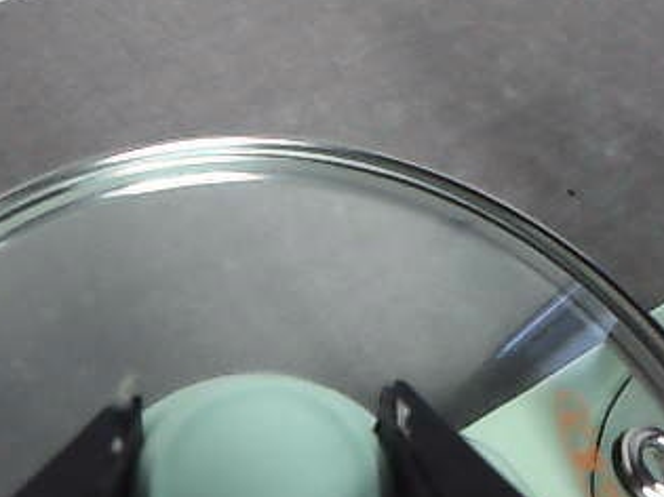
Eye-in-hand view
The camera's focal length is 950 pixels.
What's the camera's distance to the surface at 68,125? 0.519 m
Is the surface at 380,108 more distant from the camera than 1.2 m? No
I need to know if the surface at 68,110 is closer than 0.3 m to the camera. No
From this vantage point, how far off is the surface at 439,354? 0.159 m
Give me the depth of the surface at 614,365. 0.160 m
